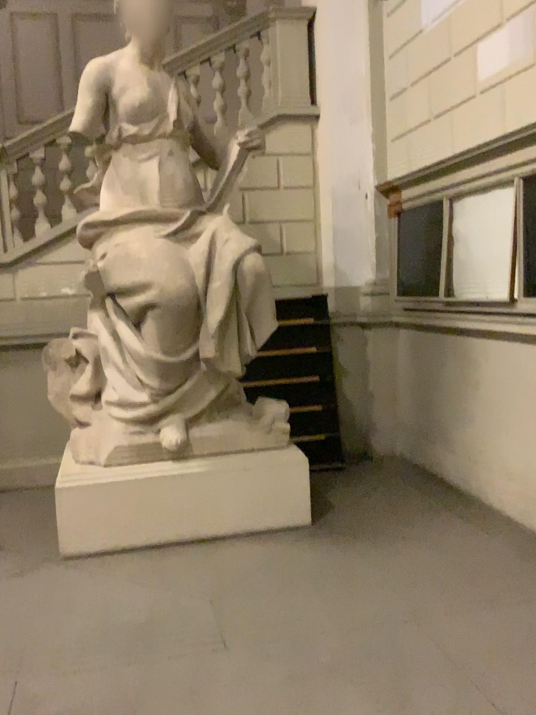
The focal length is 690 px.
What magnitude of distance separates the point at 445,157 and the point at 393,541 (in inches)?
105

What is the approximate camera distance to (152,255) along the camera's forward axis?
4087mm

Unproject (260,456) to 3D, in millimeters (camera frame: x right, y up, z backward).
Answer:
(-51, -639, -4471)

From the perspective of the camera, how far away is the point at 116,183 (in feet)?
14.5

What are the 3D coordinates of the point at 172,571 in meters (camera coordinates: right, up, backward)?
(-0.55, -1.23, -4.00)

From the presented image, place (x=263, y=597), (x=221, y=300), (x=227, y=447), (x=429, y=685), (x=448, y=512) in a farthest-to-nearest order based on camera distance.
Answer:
(x=448, y=512) > (x=227, y=447) > (x=221, y=300) > (x=263, y=597) > (x=429, y=685)

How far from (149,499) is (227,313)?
4.07 ft

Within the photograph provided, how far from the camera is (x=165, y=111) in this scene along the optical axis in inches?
175

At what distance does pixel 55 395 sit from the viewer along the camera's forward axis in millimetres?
4868

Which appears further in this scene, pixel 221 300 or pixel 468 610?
pixel 221 300

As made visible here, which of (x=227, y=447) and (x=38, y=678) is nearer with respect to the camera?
(x=38, y=678)

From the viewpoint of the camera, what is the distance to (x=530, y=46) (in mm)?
3938

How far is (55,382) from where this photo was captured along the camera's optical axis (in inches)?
191

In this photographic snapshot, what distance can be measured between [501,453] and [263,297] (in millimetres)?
1888

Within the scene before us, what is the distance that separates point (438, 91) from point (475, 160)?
762mm

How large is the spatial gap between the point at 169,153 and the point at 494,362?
2.53 m

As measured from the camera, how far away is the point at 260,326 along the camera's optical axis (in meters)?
4.22

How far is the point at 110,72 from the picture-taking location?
4412 millimetres

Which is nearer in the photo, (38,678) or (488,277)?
(38,678)

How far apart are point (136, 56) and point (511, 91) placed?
2341 millimetres

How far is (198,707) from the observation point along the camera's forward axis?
105 inches

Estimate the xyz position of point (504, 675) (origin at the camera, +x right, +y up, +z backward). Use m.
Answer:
(0.95, -1.27, -2.81)

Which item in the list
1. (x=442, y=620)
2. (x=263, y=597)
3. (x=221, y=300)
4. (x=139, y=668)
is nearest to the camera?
(x=139, y=668)
